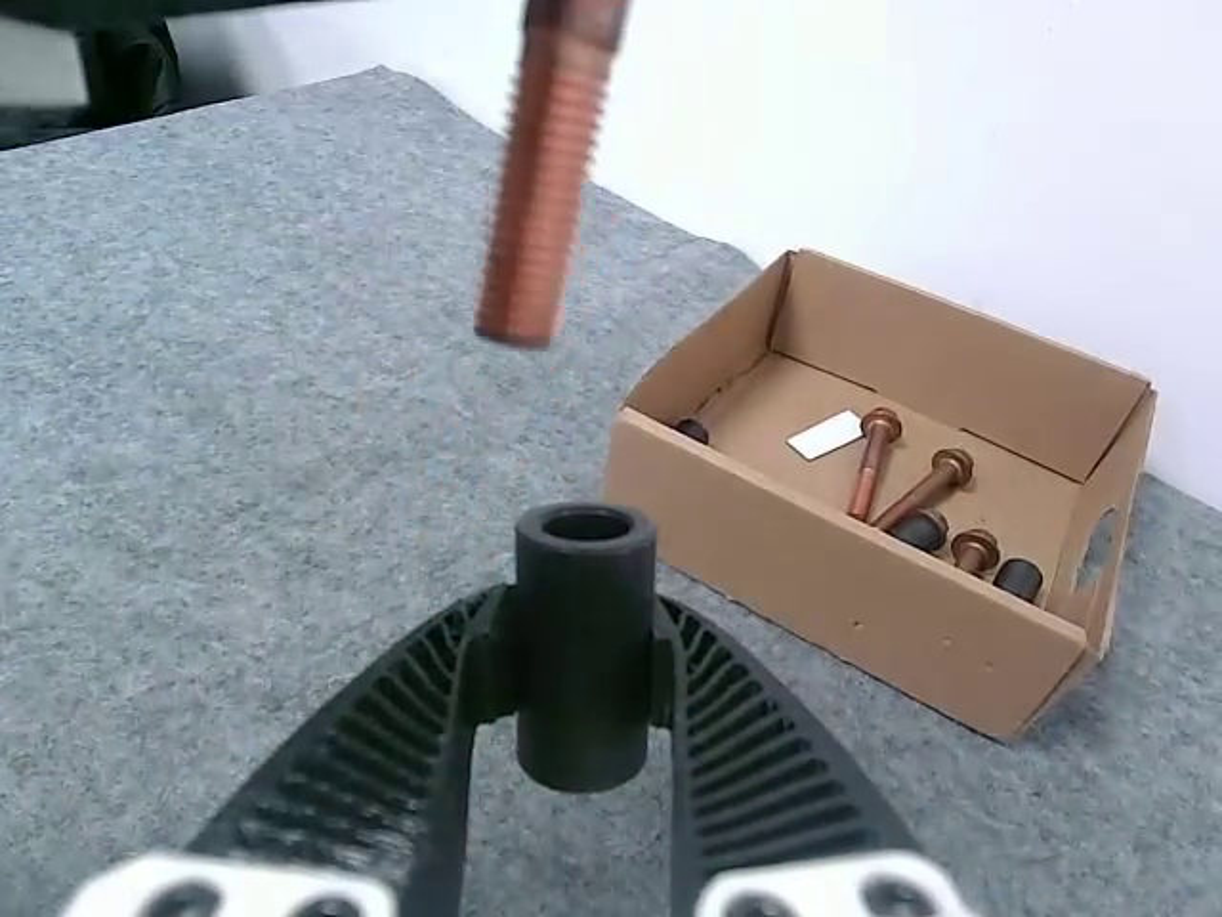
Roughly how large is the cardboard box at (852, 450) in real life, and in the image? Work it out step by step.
Physical size ~ 19.9 cm
Endpoints: (664, 357), (1115, 582)
Apparent size = sqrt((1115 - 664)**2 + (582 - 357)**2) = 504 px
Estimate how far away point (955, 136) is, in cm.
45.5
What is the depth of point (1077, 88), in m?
0.411
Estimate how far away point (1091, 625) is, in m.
0.304
